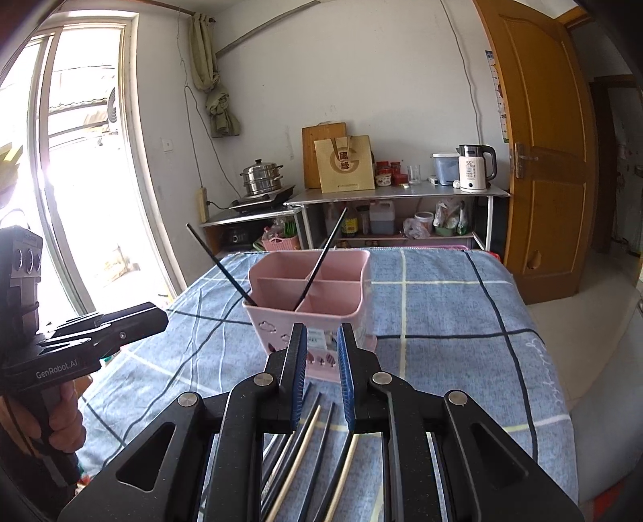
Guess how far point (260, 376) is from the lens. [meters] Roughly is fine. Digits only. 0.08
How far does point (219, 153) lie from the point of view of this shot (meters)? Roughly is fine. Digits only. 1.60
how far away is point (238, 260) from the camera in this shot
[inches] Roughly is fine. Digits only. 28
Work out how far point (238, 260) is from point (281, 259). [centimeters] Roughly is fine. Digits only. 41
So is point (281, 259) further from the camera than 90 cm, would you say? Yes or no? no
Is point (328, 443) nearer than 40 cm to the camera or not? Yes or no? yes
